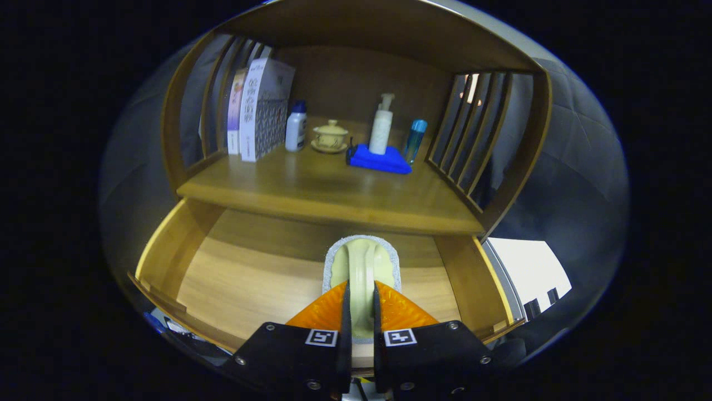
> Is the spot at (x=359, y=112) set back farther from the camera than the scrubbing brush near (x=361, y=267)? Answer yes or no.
yes
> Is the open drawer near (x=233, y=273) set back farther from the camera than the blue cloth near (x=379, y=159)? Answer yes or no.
no
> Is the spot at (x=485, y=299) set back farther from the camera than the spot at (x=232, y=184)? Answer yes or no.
no
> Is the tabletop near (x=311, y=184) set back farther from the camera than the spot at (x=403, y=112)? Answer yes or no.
no
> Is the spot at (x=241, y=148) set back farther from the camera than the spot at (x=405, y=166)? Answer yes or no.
no
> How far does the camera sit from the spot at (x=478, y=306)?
20.3 centimetres
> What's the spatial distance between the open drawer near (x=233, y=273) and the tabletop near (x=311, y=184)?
21.6 centimetres
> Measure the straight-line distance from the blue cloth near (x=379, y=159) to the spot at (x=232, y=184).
29.5 centimetres
